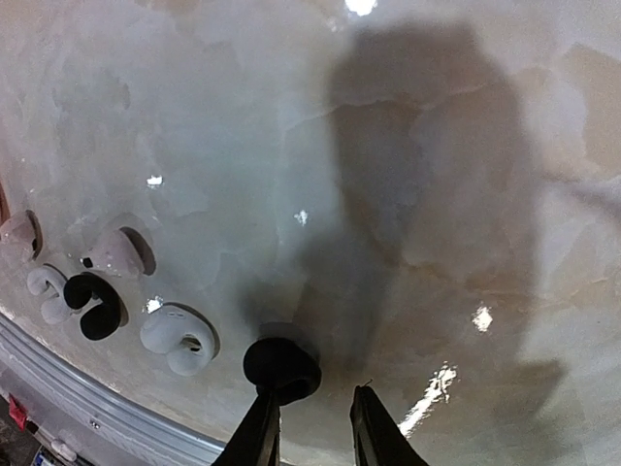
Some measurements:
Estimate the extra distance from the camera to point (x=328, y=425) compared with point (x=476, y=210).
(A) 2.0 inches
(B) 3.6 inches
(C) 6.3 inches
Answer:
(A) 2.0 inches
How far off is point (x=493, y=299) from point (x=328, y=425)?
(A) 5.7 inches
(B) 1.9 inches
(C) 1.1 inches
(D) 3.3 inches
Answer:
(D) 3.3 inches
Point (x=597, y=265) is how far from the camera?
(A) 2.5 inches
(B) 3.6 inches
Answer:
(A) 2.5 inches
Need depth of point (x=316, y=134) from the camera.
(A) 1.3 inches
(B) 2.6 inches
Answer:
(B) 2.6 inches
